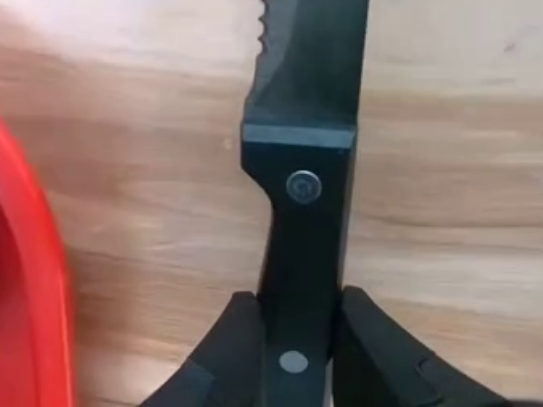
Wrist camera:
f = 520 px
**Question:** Is the black-handled serrated knife at (305, 123) farther from the camera than point (456, 168), or is it the other way around?
**Answer:** point (456, 168)

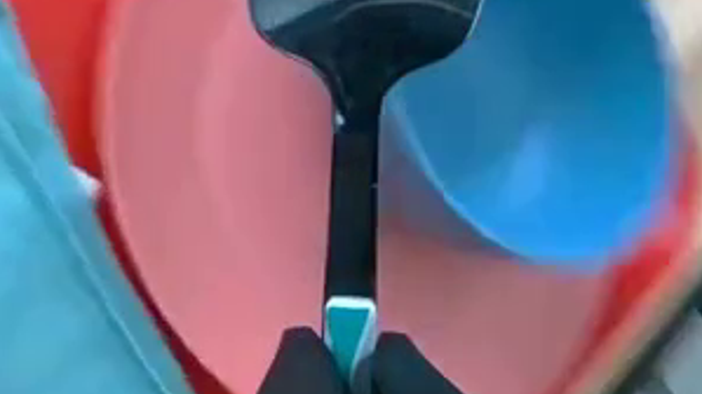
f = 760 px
**Question:** Is point (59, 376) farther from the camera than point (592, 202), or is it the other way around?
**Answer:** point (592, 202)

